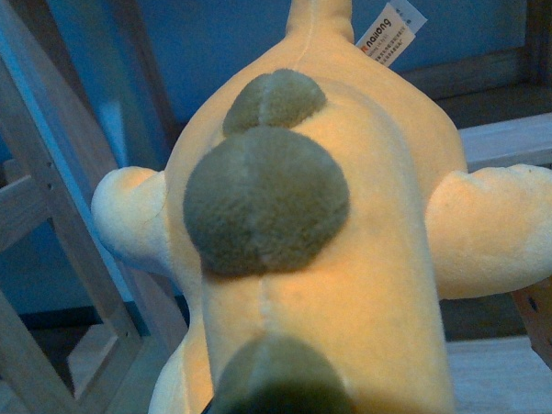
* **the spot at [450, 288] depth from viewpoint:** 118mm.
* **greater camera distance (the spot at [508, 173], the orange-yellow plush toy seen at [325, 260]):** The spot at [508, 173].
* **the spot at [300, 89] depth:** 75mm.
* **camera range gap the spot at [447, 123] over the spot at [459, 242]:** 25mm.
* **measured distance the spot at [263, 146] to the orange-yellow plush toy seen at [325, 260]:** 23mm.
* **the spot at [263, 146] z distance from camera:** 63mm.
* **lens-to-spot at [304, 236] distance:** 61mm.
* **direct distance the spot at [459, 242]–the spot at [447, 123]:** 50mm.
